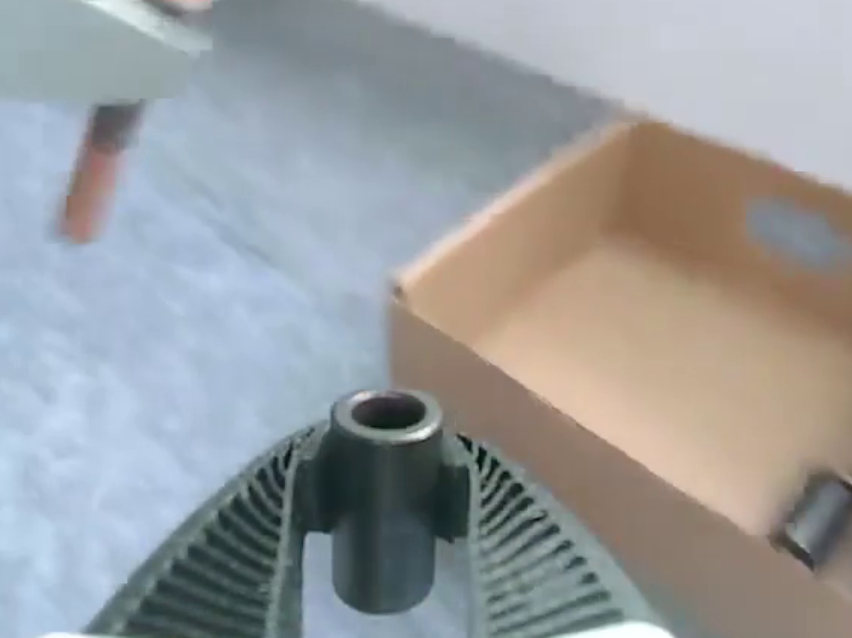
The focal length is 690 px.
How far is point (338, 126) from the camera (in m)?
0.498
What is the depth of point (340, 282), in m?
0.364
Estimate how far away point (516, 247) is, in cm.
31.2
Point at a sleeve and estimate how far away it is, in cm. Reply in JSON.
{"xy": [382, 529], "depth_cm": 10.7}
